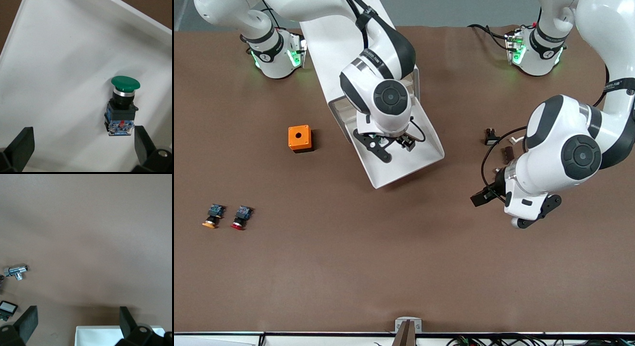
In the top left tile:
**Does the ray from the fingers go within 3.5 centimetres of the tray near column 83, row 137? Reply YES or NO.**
NO.

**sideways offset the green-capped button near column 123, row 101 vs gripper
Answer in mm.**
Right 48 millimetres.

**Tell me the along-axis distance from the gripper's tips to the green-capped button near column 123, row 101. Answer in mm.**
61 millimetres.

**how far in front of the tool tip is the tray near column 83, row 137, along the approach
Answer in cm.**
8.8 centimetres.

